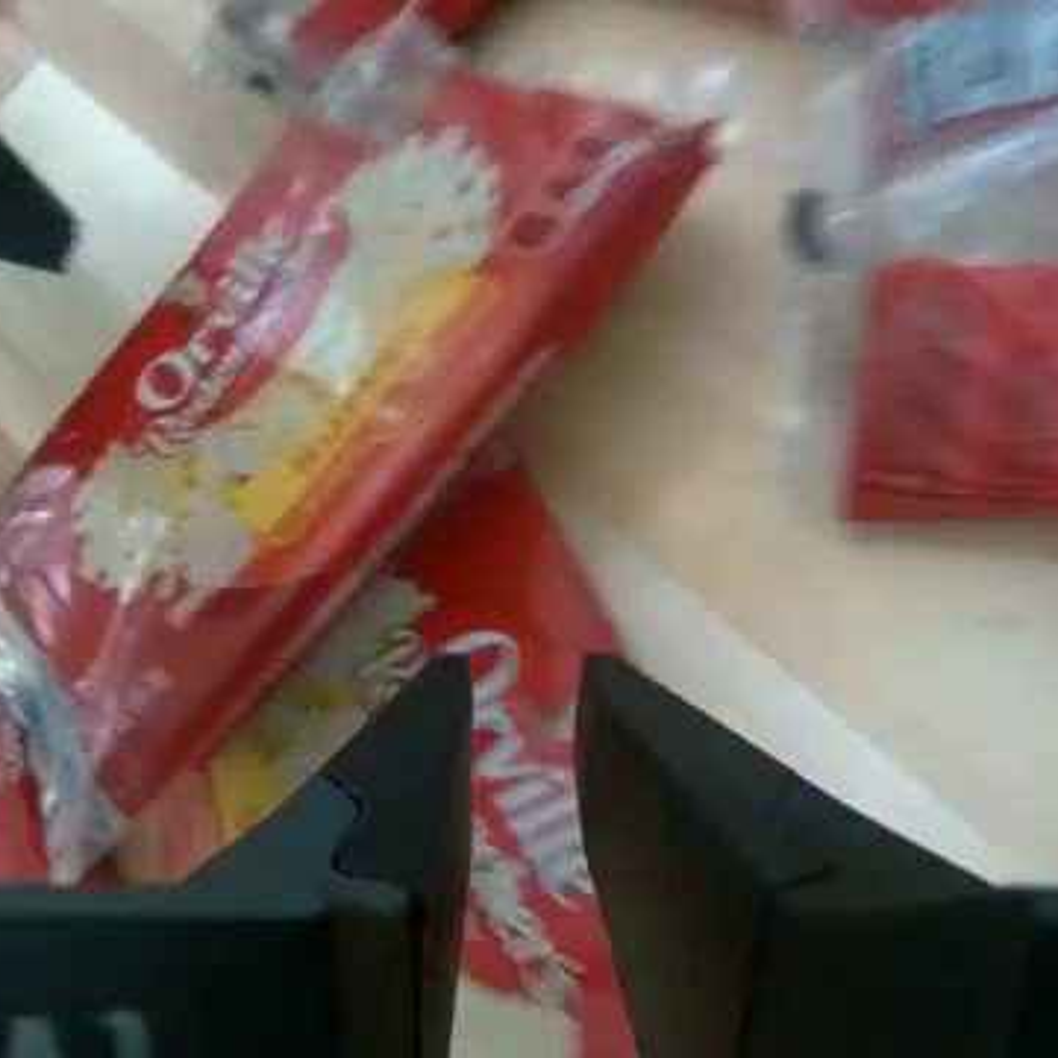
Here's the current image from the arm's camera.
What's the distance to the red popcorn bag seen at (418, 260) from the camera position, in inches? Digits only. 6
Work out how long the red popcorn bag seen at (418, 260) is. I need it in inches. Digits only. 5
